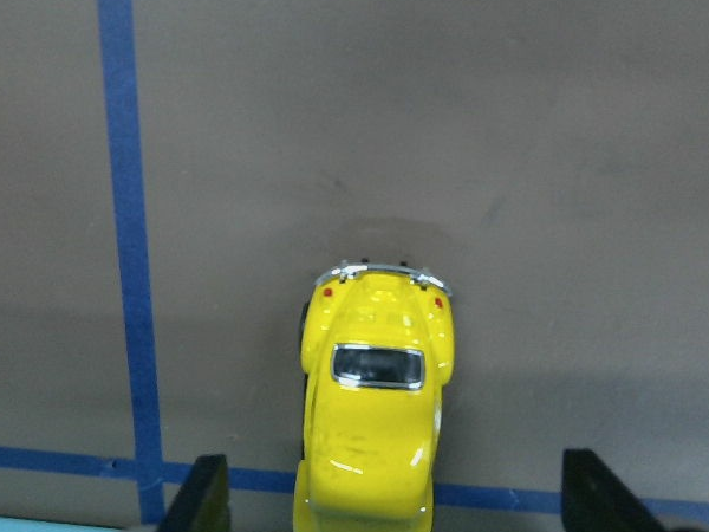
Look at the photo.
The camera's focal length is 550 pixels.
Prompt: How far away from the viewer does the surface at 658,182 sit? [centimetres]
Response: around 16.6 centimetres

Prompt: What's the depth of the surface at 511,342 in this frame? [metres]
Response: around 0.185 metres

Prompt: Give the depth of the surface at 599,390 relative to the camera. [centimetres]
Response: around 18.9 centimetres

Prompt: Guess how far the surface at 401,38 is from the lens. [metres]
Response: around 0.157 metres

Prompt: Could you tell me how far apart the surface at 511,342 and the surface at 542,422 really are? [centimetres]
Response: around 3.4 centimetres

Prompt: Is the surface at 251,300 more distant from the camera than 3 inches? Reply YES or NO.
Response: YES

